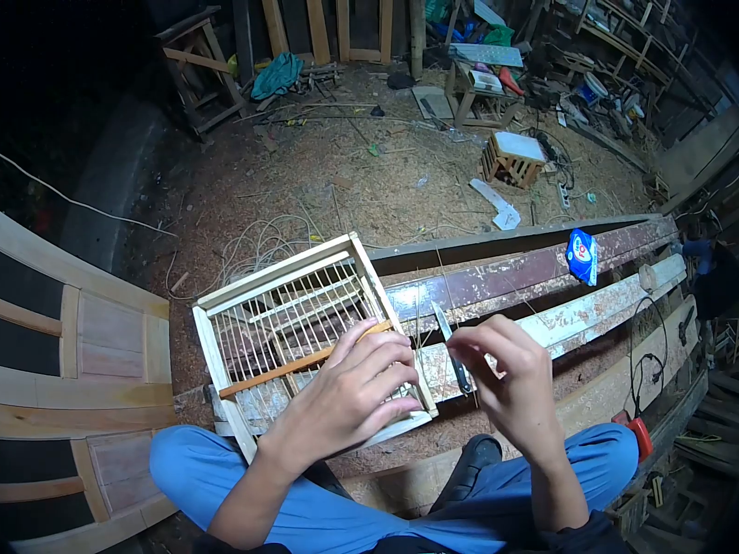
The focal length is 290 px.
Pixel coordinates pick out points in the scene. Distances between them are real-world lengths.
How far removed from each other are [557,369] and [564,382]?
0.262 ft

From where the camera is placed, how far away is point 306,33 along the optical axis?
1.590 metres

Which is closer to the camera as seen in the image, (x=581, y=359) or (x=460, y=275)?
(x=460, y=275)

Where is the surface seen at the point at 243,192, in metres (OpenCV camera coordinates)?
(-0.700, -0.476, 1.423)

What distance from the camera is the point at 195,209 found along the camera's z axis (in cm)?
137.8

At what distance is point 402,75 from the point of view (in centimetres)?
174.5

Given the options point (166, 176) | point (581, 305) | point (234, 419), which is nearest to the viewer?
point (234, 419)

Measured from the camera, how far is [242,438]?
0.252m

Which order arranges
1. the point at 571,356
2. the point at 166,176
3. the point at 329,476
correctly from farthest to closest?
the point at 166,176, the point at 571,356, the point at 329,476

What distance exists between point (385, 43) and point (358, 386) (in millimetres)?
2429

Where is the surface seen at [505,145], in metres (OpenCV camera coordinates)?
(0.697, -0.667, 1.213)

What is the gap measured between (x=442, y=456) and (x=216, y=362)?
1.823 ft

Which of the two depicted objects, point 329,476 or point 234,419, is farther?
point 329,476

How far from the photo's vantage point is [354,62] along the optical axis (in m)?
1.745

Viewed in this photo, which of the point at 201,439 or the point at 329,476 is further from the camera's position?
the point at 329,476

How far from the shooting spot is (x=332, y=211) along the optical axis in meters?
1.366

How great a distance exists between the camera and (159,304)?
3.676 ft

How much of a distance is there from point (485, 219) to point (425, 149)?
1.791 feet

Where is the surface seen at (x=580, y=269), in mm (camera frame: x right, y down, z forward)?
(626, -23, 672)

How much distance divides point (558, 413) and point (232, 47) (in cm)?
296.4

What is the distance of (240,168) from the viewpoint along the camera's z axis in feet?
4.847

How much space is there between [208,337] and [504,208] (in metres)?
1.460

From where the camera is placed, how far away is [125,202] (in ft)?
4.557
